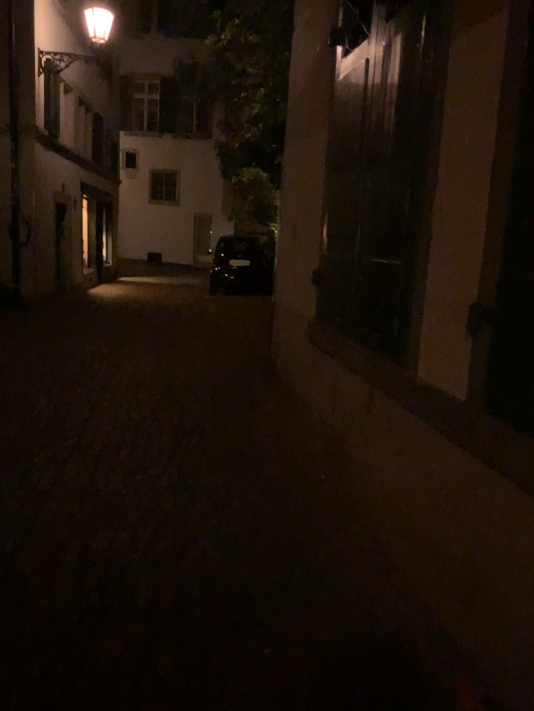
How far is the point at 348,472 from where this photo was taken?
11.4 feet

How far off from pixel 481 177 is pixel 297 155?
229 centimetres

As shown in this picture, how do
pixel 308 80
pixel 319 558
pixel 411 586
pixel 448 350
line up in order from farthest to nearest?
pixel 308 80
pixel 319 558
pixel 411 586
pixel 448 350

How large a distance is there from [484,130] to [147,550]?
226 centimetres

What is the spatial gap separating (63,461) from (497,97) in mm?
3155

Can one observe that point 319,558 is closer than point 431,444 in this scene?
No

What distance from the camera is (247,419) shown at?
16.0 feet

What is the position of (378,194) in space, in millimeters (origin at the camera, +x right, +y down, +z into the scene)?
(551, -752, 2900)

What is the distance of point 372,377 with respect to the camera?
2.98 meters

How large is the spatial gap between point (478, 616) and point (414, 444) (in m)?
0.73

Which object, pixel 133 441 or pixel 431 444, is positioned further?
pixel 133 441

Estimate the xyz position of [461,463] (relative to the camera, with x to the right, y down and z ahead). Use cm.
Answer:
(71, 42, 214)

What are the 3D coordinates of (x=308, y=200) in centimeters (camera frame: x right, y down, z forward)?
(30, -104, 416)

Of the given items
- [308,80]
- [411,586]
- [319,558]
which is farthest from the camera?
[308,80]

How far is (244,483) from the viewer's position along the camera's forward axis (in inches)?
140

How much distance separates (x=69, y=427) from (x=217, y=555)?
2.10m

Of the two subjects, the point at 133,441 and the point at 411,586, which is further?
the point at 133,441

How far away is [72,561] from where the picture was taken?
8.68 ft

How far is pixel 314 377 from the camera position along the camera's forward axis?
4.09 meters

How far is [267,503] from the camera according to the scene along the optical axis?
3309mm

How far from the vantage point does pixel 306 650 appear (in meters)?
2.13

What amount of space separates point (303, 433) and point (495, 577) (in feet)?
8.43

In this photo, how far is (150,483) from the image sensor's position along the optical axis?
3.50 meters
